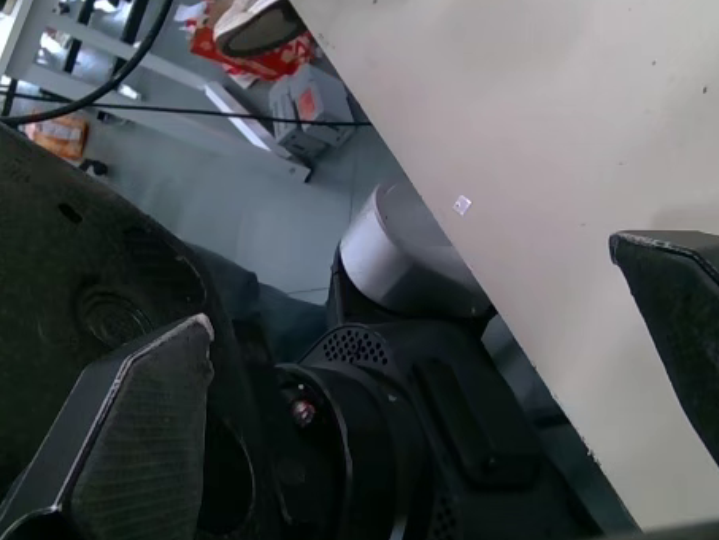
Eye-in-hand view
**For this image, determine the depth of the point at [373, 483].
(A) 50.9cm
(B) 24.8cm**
(B)

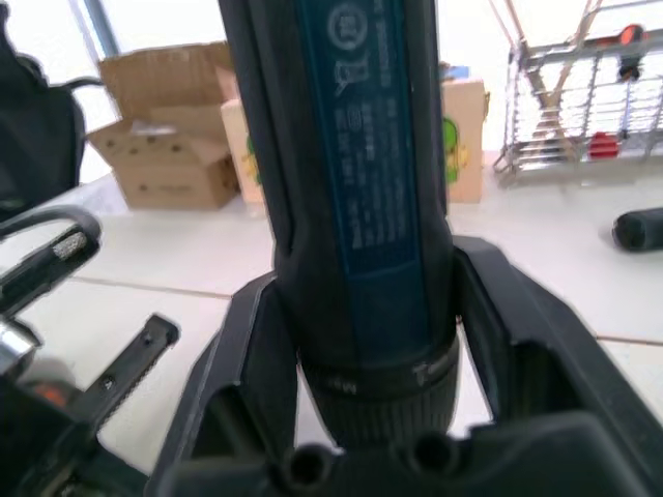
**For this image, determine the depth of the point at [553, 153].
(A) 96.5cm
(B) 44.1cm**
(B)

